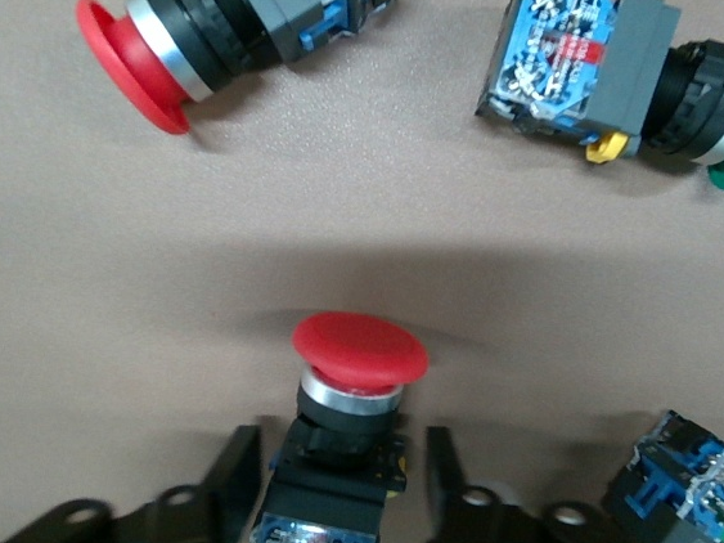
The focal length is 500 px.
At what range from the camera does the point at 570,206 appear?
152 millimetres

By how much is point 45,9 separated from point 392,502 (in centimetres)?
18.7

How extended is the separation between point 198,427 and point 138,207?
74 millimetres

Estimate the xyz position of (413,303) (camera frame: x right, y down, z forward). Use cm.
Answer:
(1.6, 1.0, 15.7)

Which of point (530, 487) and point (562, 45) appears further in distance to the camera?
point (530, 487)

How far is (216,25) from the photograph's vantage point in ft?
0.39

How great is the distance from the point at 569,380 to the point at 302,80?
0.13 meters

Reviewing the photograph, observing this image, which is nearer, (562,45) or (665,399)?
(562,45)

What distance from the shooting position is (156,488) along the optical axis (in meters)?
0.17

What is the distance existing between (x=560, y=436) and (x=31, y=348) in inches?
6.88

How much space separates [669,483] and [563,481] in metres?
0.03

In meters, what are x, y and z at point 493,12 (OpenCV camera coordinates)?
(0.039, -0.076, 0.144)

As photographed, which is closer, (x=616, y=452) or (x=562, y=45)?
(x=562, y=45)

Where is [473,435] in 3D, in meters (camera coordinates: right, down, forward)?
(0.037, 0.054, 0.163)

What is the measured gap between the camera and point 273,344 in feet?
0.53

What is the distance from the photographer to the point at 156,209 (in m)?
0.15

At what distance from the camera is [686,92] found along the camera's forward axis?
119 millimetres

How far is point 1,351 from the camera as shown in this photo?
0.535ft

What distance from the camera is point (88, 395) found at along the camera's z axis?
16.4 cm

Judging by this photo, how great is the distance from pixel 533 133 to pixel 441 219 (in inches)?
1.48

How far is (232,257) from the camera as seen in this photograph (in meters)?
0.16
